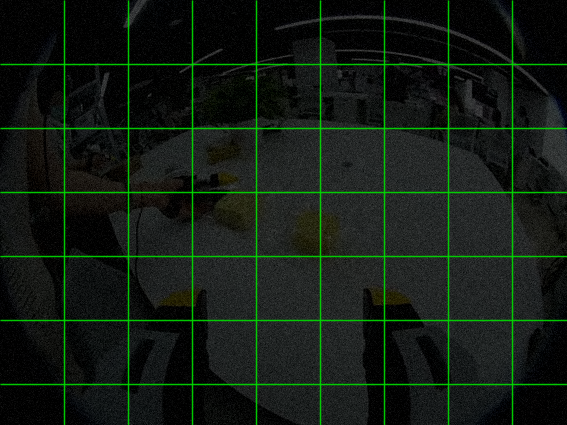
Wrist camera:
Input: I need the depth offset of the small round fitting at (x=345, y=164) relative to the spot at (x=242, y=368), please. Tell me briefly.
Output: 38.5 centimeters farther.
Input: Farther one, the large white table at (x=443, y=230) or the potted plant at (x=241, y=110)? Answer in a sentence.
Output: I think the potted plant.
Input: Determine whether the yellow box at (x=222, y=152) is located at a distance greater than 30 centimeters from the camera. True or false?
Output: True
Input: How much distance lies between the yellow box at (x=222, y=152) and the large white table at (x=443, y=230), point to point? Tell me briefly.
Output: Estimated: 75.2 centimeters.
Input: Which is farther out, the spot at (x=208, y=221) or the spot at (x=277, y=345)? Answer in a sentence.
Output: The spot at (x=208, y=221) lies farther out.
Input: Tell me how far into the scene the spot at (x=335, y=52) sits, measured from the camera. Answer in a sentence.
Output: I'd estimate 416.0 centimeters.
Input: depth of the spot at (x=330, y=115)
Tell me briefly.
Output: 292.6 centimeters, roughly.
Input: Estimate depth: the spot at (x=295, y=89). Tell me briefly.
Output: 451.1 centimeters or so.
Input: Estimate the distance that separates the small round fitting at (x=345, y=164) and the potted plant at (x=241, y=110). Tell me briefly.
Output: Best guess: 45.0 centimeters.
